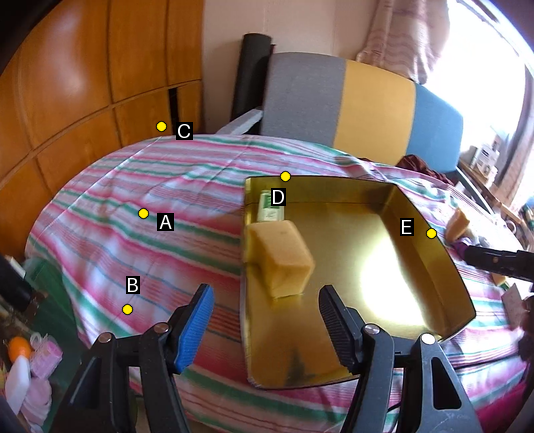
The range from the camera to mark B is 19.0 cm.
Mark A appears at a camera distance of 31.1 cm.
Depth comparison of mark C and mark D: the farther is mark C.
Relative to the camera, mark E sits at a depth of 23.5 cm.
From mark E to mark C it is 115.7 cm.
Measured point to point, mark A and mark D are 24.7 cm apart.
